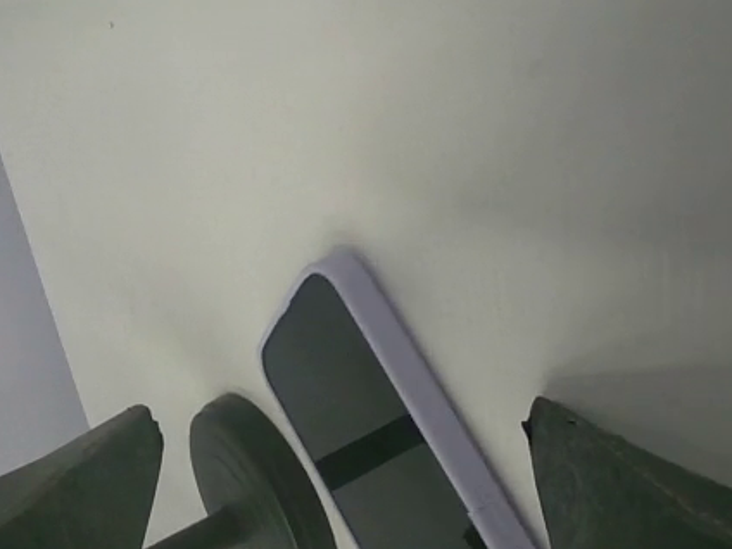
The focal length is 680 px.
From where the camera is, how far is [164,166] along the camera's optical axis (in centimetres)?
29.4

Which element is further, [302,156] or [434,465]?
[302,156]

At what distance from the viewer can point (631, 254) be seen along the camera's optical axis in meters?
0.125

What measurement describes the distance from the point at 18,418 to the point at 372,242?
64.2 cm

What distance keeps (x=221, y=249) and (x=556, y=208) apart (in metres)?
0.166

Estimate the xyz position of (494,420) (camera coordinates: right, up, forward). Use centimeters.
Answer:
(3.2, -3.7, 16.8)

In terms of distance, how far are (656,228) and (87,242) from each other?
402mm

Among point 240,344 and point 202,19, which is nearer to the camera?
point 202,19

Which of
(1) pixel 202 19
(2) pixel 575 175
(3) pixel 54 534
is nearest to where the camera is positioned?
(3) pixel 54 534

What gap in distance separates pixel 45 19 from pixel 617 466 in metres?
0.381

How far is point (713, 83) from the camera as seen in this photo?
0.106 meters

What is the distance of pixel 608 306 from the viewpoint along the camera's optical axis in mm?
131

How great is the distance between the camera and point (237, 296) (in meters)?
0.272

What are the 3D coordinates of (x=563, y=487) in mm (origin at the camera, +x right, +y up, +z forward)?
(37, -40, 124)

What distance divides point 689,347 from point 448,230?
6.2 centimetres

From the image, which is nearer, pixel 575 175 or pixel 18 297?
pixel 575 175

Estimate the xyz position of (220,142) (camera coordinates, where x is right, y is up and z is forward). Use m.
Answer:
(-0.052, 0.047, 0.245)

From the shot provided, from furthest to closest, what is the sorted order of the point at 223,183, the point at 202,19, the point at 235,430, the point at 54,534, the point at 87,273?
1. the point at 87,273
2. the point at 235,430
3. the point at 223,183
4. the point at 202,19
5. the point at 54,534

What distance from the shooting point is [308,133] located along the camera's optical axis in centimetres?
19.8

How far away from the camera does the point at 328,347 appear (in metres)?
0.206

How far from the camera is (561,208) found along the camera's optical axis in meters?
0.134

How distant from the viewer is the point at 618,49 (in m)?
0.116

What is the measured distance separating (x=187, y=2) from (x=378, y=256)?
118mm
